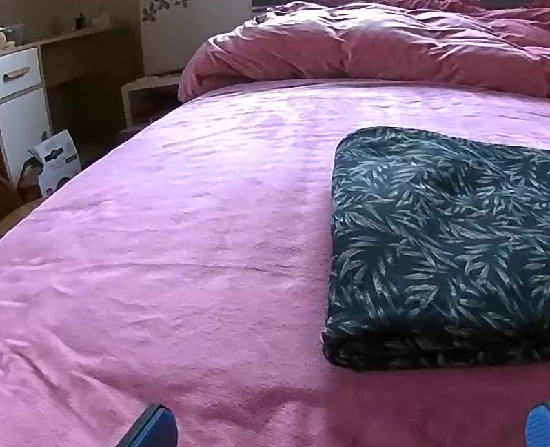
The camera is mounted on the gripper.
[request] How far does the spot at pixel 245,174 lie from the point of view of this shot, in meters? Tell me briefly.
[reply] Measured from the camera, the spot at pixel 245,174 is 0.456m away.
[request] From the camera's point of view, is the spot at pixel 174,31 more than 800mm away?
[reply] Yes.
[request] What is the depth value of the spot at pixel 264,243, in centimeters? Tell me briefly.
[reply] Measured from the camera, the spot at pixel 264,243 is 32.3cm away.
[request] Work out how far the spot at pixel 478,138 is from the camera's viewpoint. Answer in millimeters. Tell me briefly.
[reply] The spot at pixel 478,138 sits 555mm from the camera.
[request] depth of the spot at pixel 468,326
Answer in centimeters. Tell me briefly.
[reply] Along the camera's viewing axis, the spot at pixel 468,326 is 17.6cm out.
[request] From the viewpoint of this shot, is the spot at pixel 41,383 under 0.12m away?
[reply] No.
